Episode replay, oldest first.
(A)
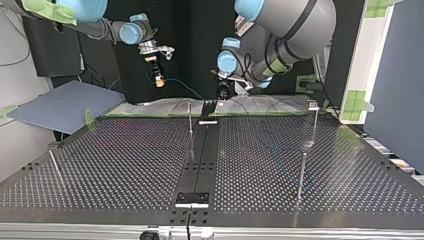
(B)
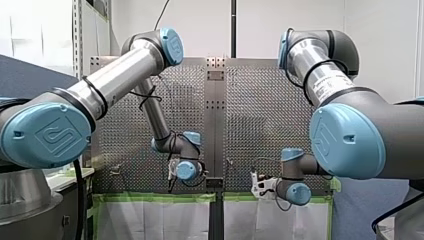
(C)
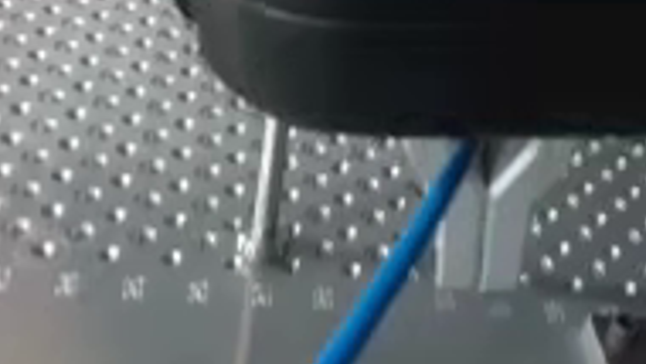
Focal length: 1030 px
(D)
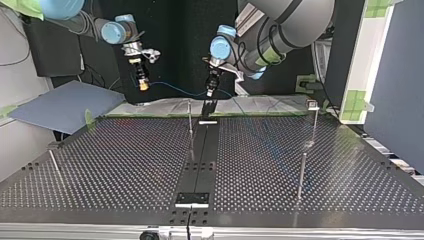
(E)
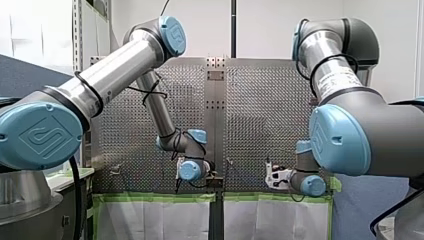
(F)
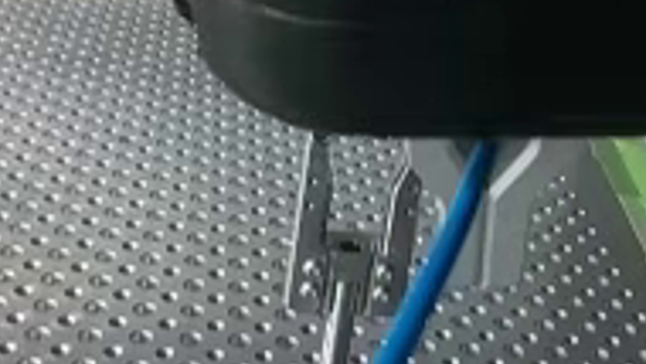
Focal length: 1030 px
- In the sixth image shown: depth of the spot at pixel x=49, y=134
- 584 mm
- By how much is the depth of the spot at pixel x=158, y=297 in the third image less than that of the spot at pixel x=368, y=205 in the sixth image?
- 225 mm
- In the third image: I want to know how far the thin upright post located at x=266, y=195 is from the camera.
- 337 mm
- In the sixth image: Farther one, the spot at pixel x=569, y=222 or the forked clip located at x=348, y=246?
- The spot at pixel x=569, y=222
